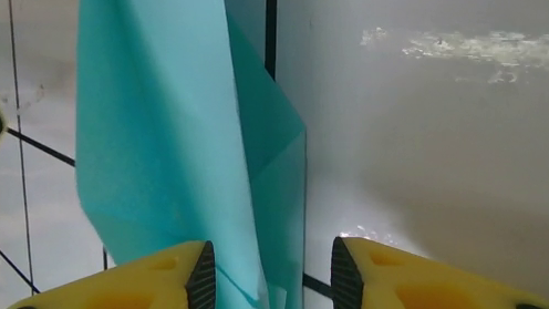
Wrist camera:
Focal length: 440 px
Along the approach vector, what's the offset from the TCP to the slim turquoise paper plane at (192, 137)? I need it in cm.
~3.0 cm

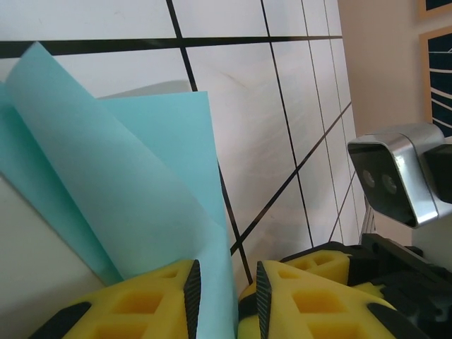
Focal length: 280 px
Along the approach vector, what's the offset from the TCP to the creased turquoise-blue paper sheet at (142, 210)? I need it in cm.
~0.5 cm

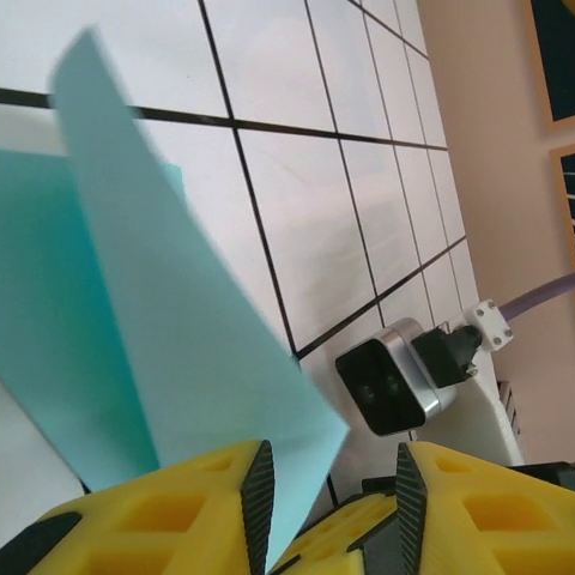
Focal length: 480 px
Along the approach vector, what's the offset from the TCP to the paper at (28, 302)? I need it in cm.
~2.8 cm

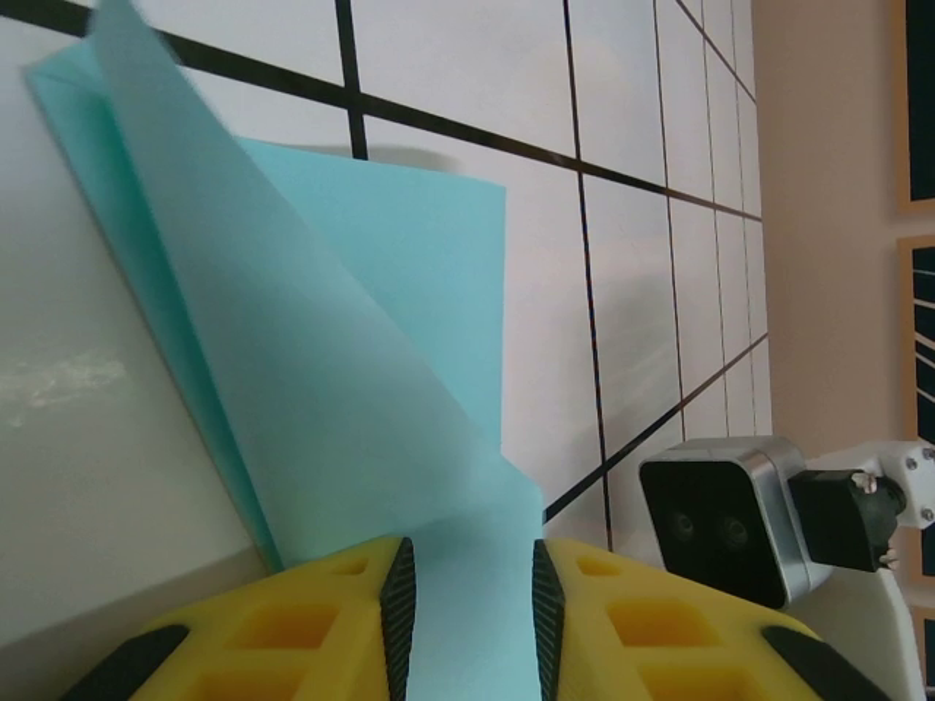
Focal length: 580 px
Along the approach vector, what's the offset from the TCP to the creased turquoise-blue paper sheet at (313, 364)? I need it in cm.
~0.9 cm

